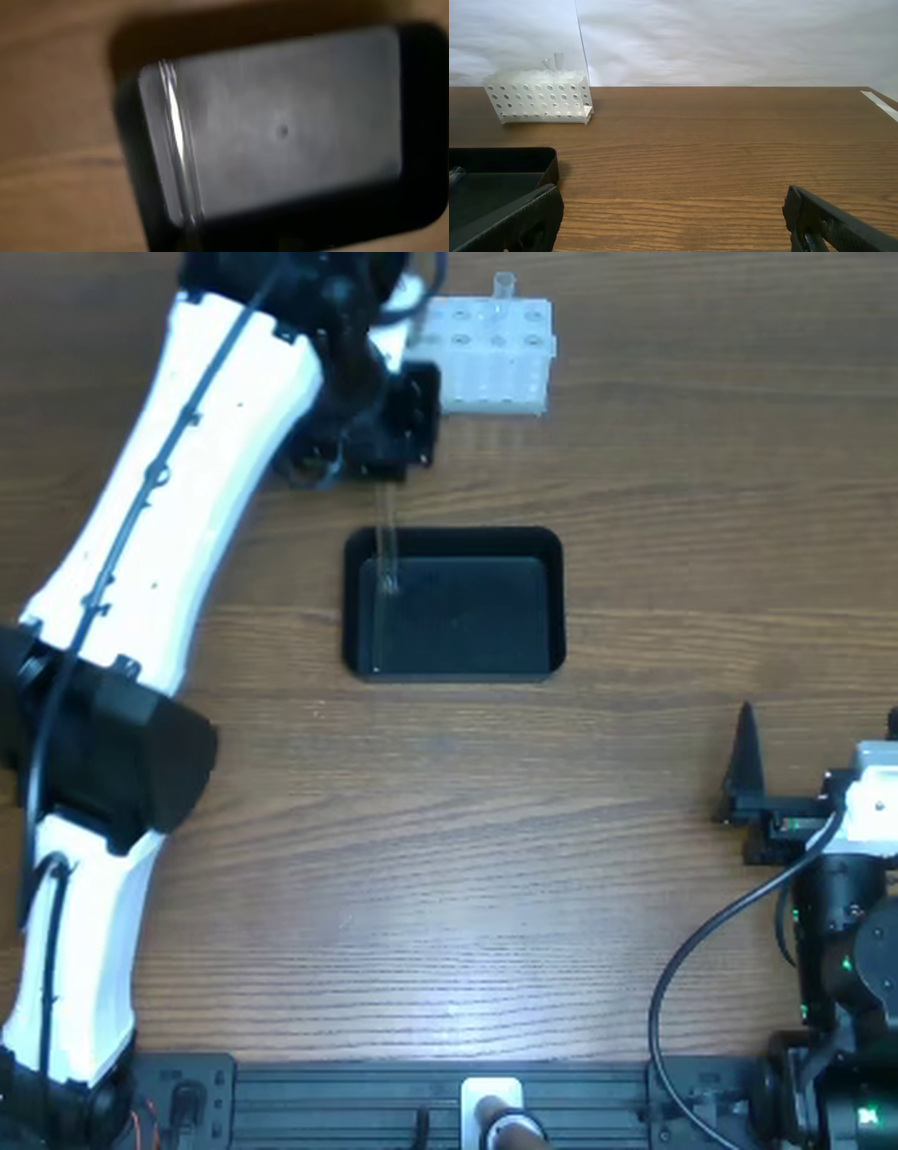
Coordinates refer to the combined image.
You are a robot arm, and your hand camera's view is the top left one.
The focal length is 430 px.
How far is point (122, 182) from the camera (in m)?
0.266
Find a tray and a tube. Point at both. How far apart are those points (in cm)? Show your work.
Tray: at (355, 132), depth ≈ 27.9 cm
Tube: at (177, 145), depth ≈ 26.1 cm
Offset across the image ≈ 11.4 cm
Depth offset = 27.9 − 26.1 = 1.8 cm
Distance = √(offset across the image² + depth offset²) = √(11.4² + 1.8²) = 11.5 cm
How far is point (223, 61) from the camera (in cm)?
25.0
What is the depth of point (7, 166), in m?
0.252
